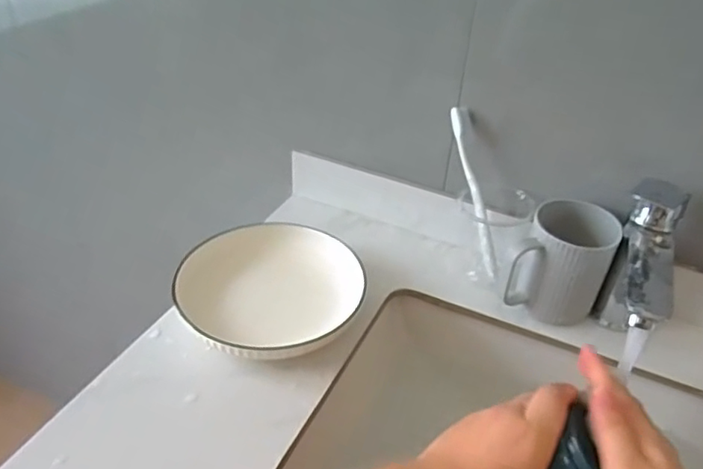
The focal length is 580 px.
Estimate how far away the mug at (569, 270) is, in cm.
57.6
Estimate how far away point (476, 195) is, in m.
0.587
